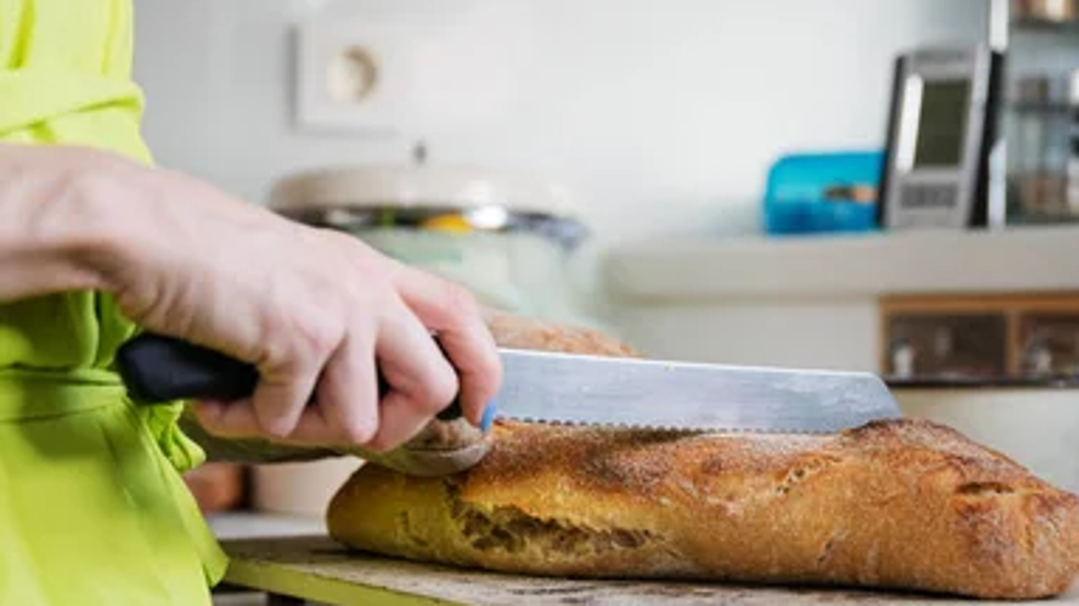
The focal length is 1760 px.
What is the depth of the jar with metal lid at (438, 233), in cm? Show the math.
Edges: (278, 179), (594, 319)
Physical size ≈ 28.5 cm
Apparent size = √((594 - 278)² + (319 - 179)²) = 346 px
Depth = focal length × physical size / apparent size = 1760 × 28.5 / 346 = 145.0 cm
